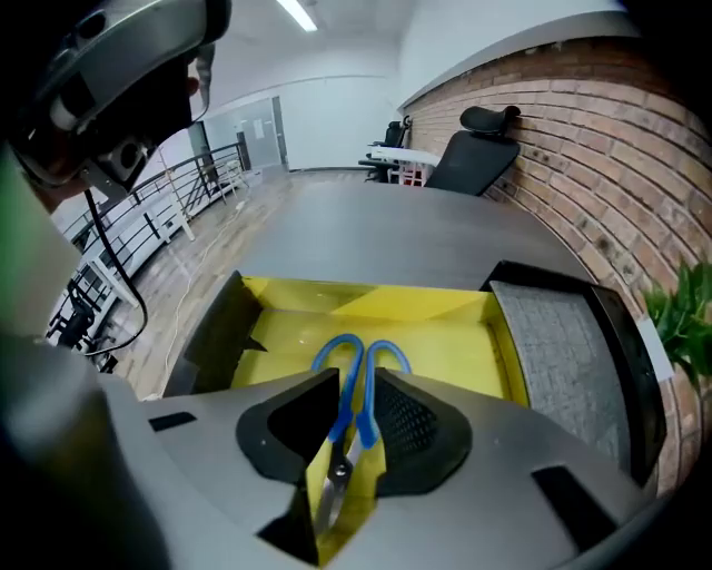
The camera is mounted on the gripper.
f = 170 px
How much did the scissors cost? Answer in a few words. Can't tell from the photo.
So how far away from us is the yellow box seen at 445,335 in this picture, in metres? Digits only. 0.138
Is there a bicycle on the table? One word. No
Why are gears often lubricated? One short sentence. Lubrication reduces friction and wear between the gear teeth.
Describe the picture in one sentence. A gripper with black fingertips is at a pair of blue-handled scissors over a yellow-lined box on a grey table, in a room with a brick wall and office chairs.
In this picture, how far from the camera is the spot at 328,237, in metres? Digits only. 0.248
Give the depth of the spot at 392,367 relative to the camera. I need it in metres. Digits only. 0.123
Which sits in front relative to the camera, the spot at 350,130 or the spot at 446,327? spot at 446,327
